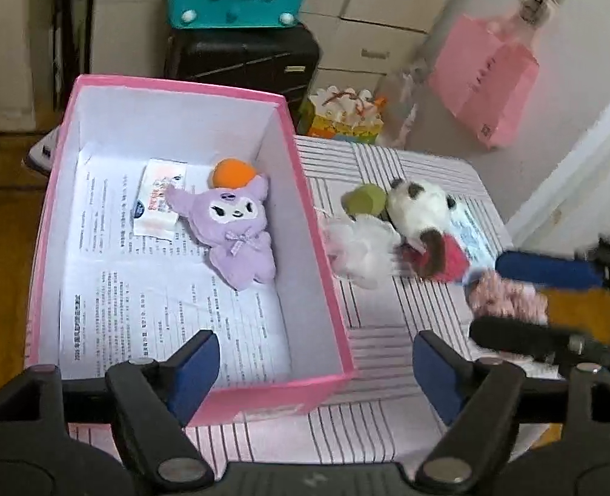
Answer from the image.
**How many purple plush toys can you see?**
Just one.

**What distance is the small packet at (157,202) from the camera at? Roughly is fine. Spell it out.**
forty centimetres

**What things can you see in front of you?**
I can see an open box with printed paper, a purple plush toy, an orange round object and a small packet in it, plus a panda plush, a green item and a white fluffy item on a striped cloth, and a pink bag and a black case in the background.

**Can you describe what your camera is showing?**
My gripper is in front of a table with a striped cloth, where a large open pink-edged box holds a plush toy and a few small items, with more soft toys and other objects beside it.

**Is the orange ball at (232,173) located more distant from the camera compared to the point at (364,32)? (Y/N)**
N

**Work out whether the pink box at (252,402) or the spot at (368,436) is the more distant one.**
the spot at (368,436)

